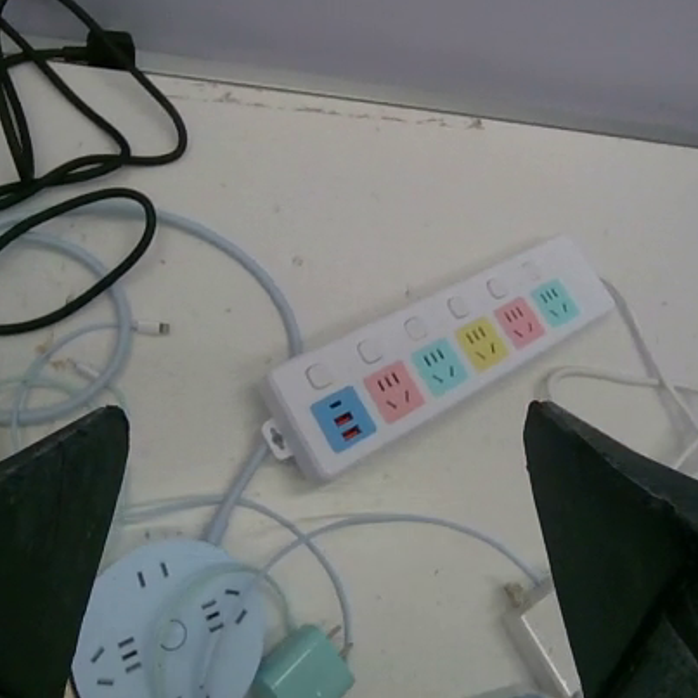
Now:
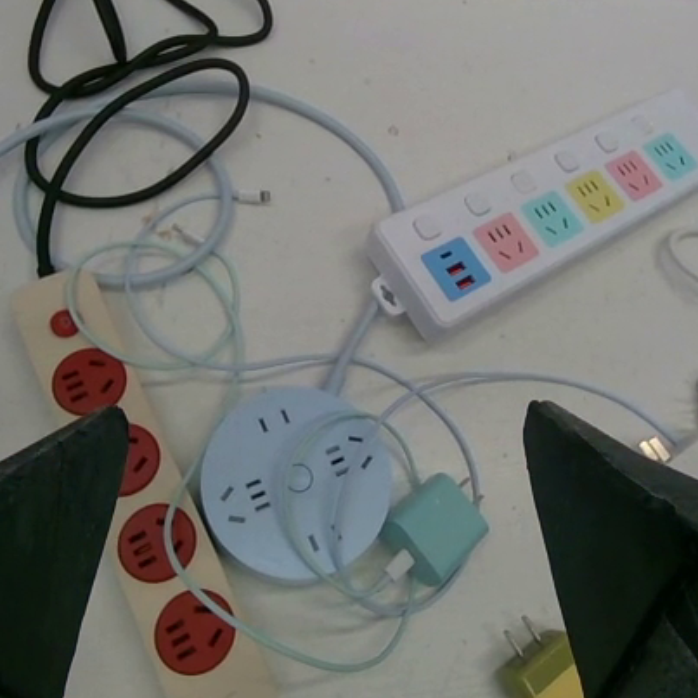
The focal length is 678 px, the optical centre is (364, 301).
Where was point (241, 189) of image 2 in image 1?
[140, 320]
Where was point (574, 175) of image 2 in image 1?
[464, 322]
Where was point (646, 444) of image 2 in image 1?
[511, 589]
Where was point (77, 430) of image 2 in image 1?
on the gripper
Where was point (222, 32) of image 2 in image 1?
[135, 151]
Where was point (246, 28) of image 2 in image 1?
[160, 148]
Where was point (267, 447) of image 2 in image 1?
[143, 603]
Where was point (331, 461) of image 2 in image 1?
[207, 616]
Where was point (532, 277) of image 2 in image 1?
[415, 427]
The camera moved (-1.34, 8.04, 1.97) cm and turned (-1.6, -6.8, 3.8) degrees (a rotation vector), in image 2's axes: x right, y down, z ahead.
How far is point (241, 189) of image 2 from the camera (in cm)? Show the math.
Match in image 1: (140, 320)
Lens distortion: small
Without the rotation = (140, 320) rotated by (1.6, 6.8, -3.8) degrees = (227, 312)
Parallax in y = 312 - 189 = 123 px
Pixels from centre = 312 - 301 = 11 px
Depth = (focal length * move down - pixels from centre * move ahead) / parallax = (678 * 8.04 - 11 * 1.97) / 123 = (5451.12 - 21.67) / 123 = 5429.45 / 123 = 44.1 cm
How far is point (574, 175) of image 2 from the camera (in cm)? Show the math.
Match in image 1: (464, 322)
Lens distortion: small
Without the rotation = (464, 322) rotated by (1.6, 6.8, -3.8) degrees = (549, 294)
Parallax in y = 294 - 175 = 119 px
Pixels from centre = 294 - 301 = -7 px
Depth = (focal length * move down - pixels from centre * move ahead) / parallax = (678 * 8.04 - (-7) * 1.97) / 119 = (5451.12 - (-13.79)) / 119 = 5464.91 / 119 = 45.9 cm
